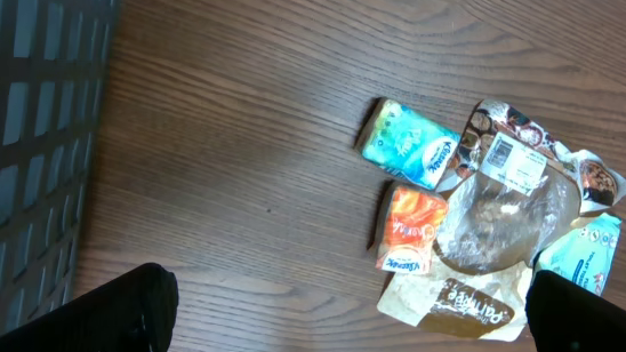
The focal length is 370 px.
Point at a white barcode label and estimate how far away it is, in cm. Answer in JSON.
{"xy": [513, 165], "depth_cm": 32.6}
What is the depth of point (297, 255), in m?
0.338
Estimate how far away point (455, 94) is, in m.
0.337
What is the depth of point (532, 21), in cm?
33.8
